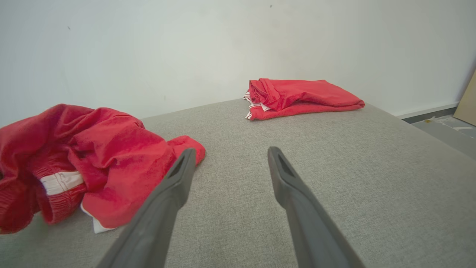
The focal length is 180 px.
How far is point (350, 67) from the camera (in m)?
0.640
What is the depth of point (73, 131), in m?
0.200
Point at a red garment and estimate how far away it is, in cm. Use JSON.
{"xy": [80, 152], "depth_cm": 20.7}
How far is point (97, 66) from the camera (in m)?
0.531
